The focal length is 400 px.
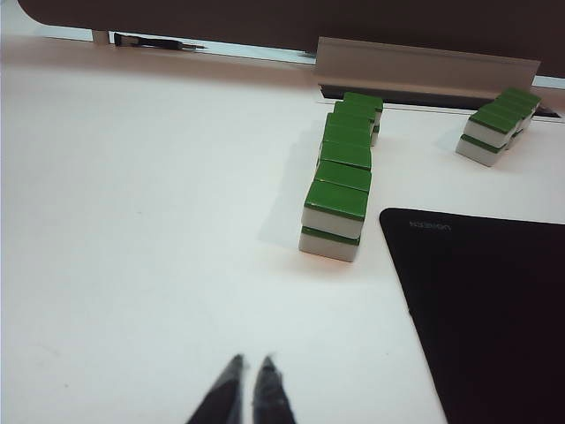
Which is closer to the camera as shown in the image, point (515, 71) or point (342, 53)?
point (342, 53)

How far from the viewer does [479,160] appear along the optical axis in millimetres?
457

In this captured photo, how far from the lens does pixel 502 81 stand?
0.657 metres

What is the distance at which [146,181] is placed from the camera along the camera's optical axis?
0.346 metres

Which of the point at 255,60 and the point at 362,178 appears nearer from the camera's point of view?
the point at 362,178

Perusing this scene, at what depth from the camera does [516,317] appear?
0.272 metres

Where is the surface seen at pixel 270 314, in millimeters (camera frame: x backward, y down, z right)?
(-252, 64, -12)

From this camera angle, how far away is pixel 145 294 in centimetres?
25.2

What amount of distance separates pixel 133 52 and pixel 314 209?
459 mm

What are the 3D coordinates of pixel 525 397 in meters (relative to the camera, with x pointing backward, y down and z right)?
(-0.225, 0.103, 0.132)

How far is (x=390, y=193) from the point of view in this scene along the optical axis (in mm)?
382

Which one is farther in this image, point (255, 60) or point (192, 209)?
point (255, 60)

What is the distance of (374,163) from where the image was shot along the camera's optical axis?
42.5 centimetres

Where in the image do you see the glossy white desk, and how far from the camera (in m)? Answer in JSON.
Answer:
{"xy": [141, 221], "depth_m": 0.305}

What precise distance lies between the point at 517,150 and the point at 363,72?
0.250 meters

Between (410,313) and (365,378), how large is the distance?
61 millimetres

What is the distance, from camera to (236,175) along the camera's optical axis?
37.2cm

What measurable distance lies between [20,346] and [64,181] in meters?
0.158
